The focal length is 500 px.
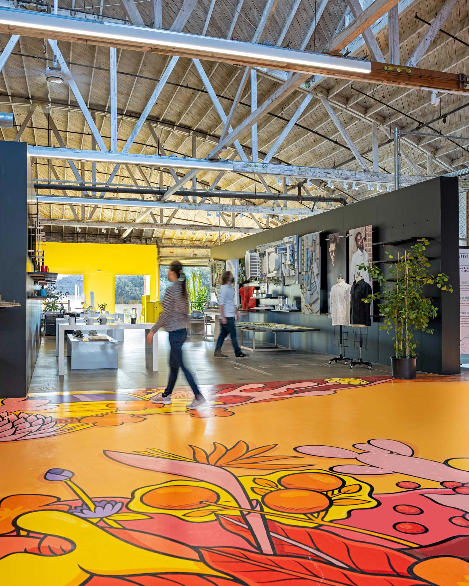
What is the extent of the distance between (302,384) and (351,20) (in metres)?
5.90

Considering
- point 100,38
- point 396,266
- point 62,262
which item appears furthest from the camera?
point 62,262

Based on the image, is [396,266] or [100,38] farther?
[396,266]

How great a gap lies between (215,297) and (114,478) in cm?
1427

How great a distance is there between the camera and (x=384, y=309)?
7246 millimetres

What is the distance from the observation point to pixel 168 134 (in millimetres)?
15062

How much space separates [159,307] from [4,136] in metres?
8.09

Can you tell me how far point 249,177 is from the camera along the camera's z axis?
16938mm

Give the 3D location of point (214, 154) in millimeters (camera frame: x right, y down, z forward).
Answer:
(-396, -2778, 10117)

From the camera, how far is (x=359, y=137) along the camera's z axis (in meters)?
12.6

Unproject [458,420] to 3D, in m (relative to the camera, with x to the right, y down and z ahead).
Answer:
(2.08, 1.18, 4.67)

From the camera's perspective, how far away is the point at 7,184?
5.79 meters

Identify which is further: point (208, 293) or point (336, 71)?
point (208, 293)

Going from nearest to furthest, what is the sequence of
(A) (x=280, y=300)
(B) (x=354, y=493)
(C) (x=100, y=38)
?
(B) (x=354, y=493), (C) (x=100, y=38), (A) (x=280, y=300)

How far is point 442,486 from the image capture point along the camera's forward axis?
3035 millimetres

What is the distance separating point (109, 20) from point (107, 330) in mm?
7153

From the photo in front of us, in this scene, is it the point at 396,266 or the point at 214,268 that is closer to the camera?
the point at 396,266

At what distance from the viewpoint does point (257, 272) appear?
46.1 feet

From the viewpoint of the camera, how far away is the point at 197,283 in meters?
25.4

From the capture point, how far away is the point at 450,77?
664 cm

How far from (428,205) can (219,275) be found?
1076 cm

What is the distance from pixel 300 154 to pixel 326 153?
74 centimetres

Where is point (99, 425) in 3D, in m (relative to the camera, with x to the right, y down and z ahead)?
(-1.21, 1.19, 4.52)
